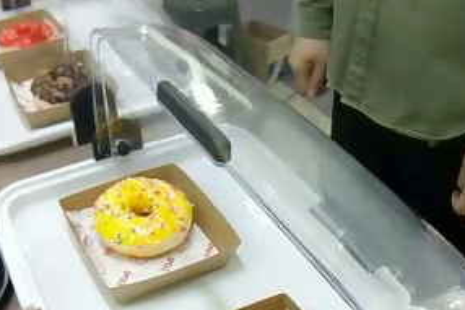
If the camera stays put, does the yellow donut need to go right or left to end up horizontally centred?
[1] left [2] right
2
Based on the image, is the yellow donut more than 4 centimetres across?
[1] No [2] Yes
2
